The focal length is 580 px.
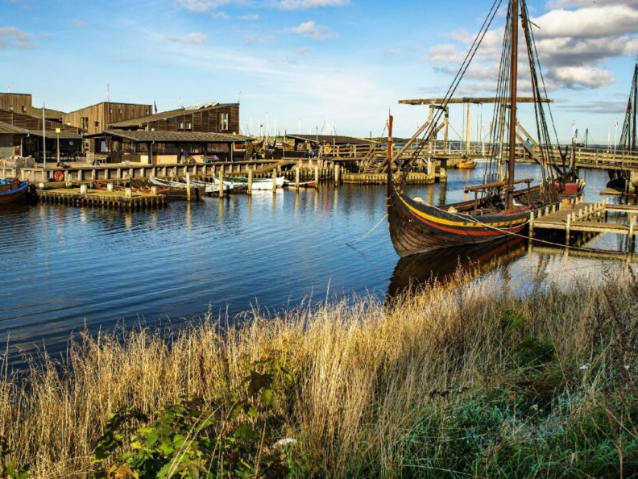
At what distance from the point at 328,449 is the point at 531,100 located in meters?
53.4

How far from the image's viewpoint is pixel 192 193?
5192cm

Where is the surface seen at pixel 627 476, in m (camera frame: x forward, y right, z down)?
(4.62, 2.36, 1.81)

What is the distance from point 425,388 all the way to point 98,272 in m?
19.4

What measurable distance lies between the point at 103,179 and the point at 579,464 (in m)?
53.4

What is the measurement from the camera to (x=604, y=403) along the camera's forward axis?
205 inches

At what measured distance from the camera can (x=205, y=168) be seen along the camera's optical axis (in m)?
62.6

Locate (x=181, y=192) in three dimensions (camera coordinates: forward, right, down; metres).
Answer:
(52.01, -12.53, -4.30)

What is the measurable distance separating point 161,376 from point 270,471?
446cm

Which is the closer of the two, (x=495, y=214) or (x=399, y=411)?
(x=399, y=411)

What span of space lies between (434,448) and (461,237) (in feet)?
76.5

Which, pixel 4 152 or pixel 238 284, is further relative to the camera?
pixel 4 152

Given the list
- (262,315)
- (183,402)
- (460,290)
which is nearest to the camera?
(183,402)

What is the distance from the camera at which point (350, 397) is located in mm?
6487

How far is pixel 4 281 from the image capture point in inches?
840

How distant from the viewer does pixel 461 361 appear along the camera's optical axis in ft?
28.5

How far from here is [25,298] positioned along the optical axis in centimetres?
1911

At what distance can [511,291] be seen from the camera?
637 inches

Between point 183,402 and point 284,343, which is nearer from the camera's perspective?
point 183,402

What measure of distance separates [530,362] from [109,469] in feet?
18.6

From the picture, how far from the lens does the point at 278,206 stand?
48.2m

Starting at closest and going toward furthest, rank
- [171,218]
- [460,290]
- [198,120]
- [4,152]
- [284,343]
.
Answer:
[284,343], [460,290], [171,218], [4,152], [198,120]

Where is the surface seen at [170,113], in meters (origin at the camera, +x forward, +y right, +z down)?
(74.00, -19.36, -16.41)
